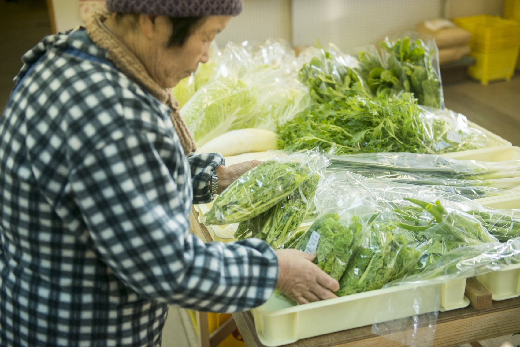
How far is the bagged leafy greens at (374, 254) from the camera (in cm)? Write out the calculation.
Edges: (402, 227), (340, 295)
Real span ≈ 23.2 cm
Span in pixels = √((402 − 340)² + (295 − 227)²) = 92 px
Focal length ≈ 430 px
Depth = focal length × real span ÷ span in pixels = 430 × 23.2 ÷ 92 = 108.4 cm
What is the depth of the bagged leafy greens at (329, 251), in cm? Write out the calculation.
Edges: (356, 216), (318, 266)
Real span ≈ 15.6 cm
Span in pixels = √((356 − 318)² + (266 − 216)²) = 63 px
Depth = focal length × real span ÷ span in pixels = 430 × 15.6 ÷ 63 = 106.5 cm
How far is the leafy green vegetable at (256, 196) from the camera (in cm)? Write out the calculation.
Edges: (208, 225), (294, 163)
Real span ≈ 29.3 cm
Span in pixels = √((294 − 208)² + (225 − 163)²) = 106 px
Depth = focal length × real span ÷ span in pixels = 430 × 29.3 ÷ 106 = 118.9 cm
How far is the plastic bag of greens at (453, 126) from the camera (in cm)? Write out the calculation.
Edges: (418, 106), (486, 144)
Real span ≈ 36.6 cm
Span in pixels = √((486 − 418)² + (144 − 106)²) = 78 px
Depth = focal length × real span ÷ span in pixels = 430 × 36.6 ÷ 78 = 201.8 cm
